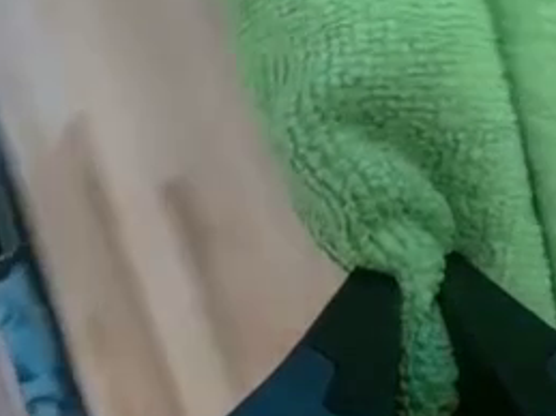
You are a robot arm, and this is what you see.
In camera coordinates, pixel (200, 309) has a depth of 25.6 cm.
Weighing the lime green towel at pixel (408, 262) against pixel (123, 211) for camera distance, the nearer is the lime green towel at pixel (408, 262).
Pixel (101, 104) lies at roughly 29.7 cm from the camera.
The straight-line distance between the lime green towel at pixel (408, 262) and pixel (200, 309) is 16.8 cm.
